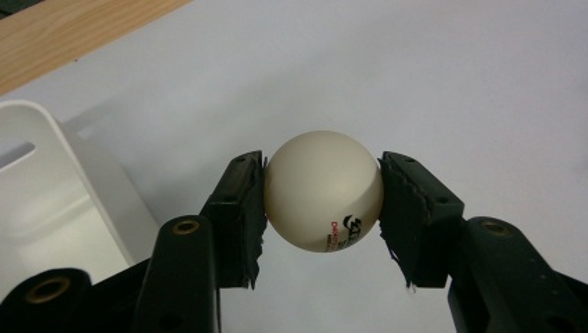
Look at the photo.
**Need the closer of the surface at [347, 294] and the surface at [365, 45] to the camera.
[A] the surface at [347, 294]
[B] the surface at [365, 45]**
[A] the surface at [347, 294]

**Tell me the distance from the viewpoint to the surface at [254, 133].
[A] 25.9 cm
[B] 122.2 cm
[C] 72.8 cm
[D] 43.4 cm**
[A] 25.9 cm

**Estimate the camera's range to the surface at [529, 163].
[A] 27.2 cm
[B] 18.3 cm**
[A] 27.2 cm

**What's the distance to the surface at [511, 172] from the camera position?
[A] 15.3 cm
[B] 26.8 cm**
[B] 26.8 cm

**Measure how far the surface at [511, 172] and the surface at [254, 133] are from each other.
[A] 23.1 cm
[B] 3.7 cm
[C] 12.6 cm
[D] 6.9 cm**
[A] 23.1 cm

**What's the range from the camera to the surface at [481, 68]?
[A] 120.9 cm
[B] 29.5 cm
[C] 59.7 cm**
[B] 29.5 cm

